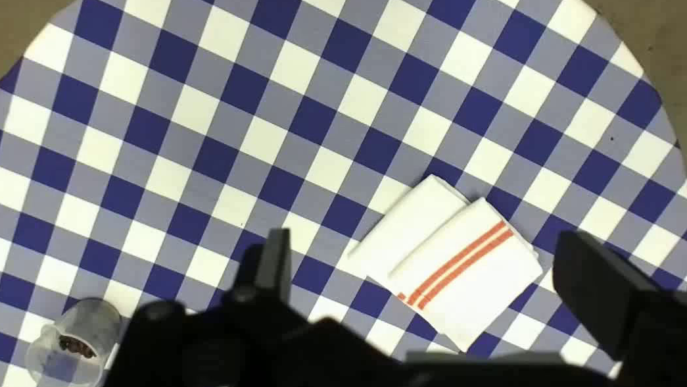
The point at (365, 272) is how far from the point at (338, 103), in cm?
Estimated: 20.6 cm.
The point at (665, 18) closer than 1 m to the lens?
No
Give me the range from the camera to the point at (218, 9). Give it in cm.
50.4 cm.
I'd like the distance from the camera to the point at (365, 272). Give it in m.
0.589 m, roughly.
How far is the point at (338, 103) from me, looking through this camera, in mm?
Maybe 536 mm.
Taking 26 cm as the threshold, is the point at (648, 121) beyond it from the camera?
Yes
